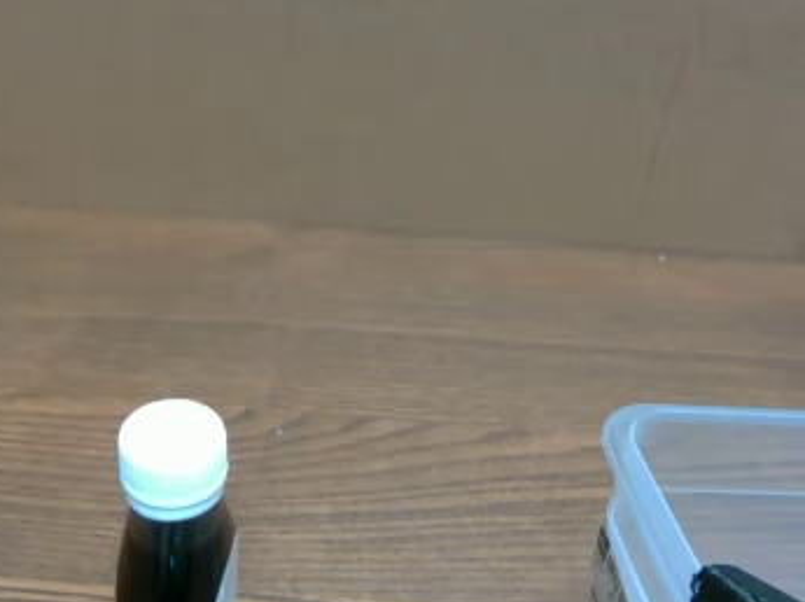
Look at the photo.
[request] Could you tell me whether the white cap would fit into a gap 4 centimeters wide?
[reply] yes
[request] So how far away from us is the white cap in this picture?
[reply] approximately 19.8 centimeters
